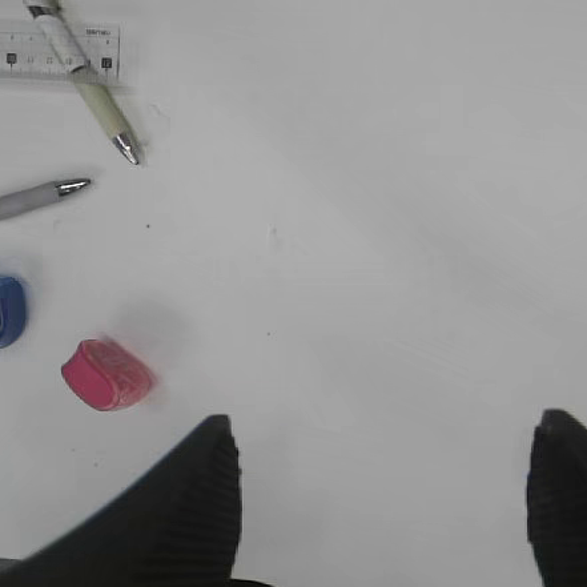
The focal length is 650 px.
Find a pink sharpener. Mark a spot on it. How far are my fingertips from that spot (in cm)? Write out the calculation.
Where the fingertips would meet: at (379, 432), depth ≈ 12.1 cm
Pink sharpener: at (107, 374), depth ≈ 32.3 cm
Ahead = object depth - fingertip depth = 32.3 - 12.1 = 20.2 cm
Right of the fingertips ≈ -13.6 cm
Down from the fingertips ≈ 1.4 cm
Total distance = √(ahead² + right² + down²) = √(20.2² + (-13.6)² + 1.4²) = 24.4 cm
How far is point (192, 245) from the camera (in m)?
0.351
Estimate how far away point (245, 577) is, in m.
0.361
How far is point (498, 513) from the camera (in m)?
0.353
